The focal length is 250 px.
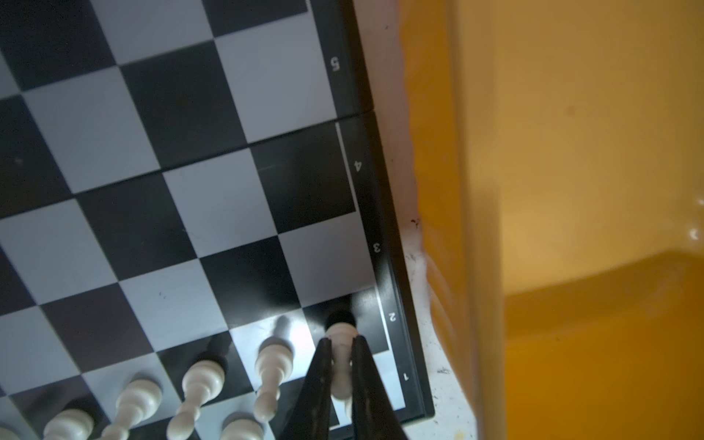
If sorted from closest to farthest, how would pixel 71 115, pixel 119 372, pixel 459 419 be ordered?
pixel 71 115 < pixel 119 372 < pixel 459 419

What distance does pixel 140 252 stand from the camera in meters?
0.094

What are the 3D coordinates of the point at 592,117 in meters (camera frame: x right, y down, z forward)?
(0.109, -0.038, 0.108)

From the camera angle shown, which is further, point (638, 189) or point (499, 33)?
point (638, 189)

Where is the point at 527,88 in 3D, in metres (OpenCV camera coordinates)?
(0.076, -0.048, 0.103)

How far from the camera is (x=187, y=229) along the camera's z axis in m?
0.093

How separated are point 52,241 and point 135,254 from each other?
0.028m

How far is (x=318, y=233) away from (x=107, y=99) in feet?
0.268

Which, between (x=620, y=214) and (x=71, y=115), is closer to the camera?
(x=71, y=115)

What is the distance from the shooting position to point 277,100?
0.086m

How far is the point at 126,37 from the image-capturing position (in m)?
0.078

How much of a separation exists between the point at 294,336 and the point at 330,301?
0.84 inches

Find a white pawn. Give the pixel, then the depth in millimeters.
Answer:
(341, 334), 98 millimeters

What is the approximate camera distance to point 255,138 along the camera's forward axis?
0.088 m

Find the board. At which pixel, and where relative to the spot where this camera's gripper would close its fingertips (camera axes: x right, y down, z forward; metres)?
[213,213], offset (-0.048, -0.050, -0.001)

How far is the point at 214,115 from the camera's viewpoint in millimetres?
85

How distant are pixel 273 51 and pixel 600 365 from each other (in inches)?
7.73

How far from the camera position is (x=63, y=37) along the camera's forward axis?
0.077 meters

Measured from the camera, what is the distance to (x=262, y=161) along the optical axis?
0.090 m
